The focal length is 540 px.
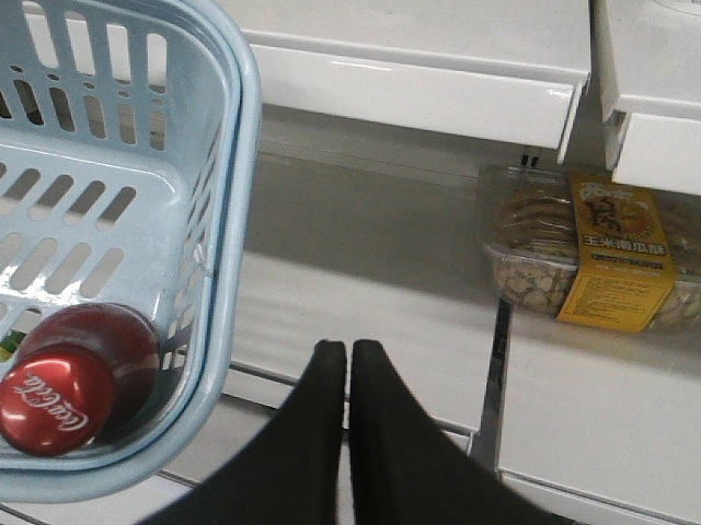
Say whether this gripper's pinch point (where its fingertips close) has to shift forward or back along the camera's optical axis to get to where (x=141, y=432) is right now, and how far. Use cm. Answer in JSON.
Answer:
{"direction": "forward", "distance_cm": 4.3}

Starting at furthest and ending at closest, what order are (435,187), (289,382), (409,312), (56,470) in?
(435,187) > (409,312) > (289,382) > (56,470)

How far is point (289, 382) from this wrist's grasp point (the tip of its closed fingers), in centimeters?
36.6

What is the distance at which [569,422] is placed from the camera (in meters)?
0.433

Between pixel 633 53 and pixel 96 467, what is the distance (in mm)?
268

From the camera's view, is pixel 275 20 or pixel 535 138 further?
pixel 275 20

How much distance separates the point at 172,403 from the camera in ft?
0.543

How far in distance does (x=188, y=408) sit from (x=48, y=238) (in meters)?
0.192

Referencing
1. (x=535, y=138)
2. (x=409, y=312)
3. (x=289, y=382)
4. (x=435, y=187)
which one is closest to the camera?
(x=535, y=138)

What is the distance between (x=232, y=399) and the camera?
0.528m

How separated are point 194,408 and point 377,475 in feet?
0.355

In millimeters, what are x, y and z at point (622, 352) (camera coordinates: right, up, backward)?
(241, -94, -485)

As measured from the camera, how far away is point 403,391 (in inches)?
3.69

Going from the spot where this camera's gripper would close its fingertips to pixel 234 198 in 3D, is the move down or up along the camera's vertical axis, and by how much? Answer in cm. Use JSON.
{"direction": "up", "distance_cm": 4.6}

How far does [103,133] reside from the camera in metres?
0.341

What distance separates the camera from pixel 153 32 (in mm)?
262

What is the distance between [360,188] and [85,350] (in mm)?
550

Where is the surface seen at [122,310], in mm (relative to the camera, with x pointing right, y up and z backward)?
(-88, -25, -211)

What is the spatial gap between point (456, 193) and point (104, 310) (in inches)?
21.13

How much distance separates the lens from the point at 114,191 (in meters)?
0.325

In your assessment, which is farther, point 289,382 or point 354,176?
point 354,176

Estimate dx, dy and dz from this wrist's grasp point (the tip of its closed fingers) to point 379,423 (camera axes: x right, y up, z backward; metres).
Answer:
(0.004, 0.003, 0.037)

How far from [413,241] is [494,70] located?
0.369m

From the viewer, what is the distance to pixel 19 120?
1.094 feet

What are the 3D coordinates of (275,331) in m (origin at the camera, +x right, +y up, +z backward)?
(-0.071, -0.081, -0.514)

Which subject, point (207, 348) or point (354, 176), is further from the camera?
point (354, 176)

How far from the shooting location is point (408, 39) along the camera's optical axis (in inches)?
10.61
